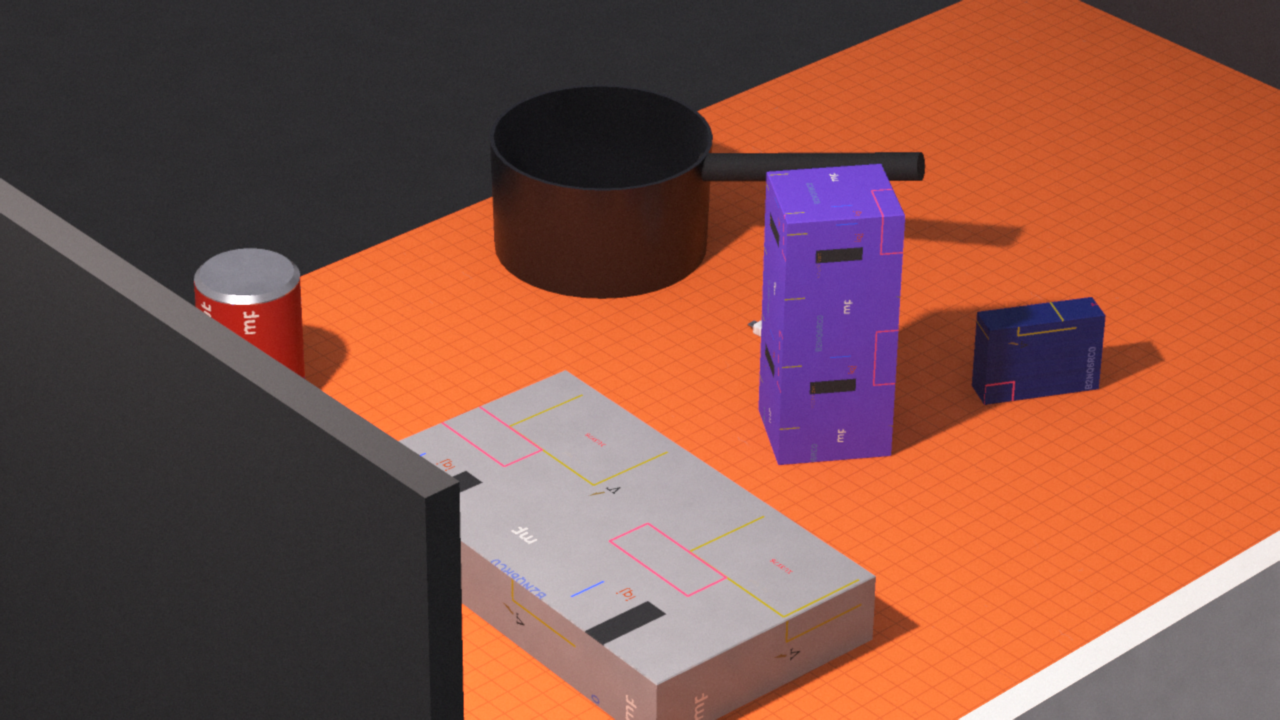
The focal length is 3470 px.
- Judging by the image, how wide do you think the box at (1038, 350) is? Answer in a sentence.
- I'd put it at 9 centimetres.
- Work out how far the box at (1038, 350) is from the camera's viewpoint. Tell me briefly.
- Approximately 249 centimetres.
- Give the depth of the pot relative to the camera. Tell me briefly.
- 259 centimetres.
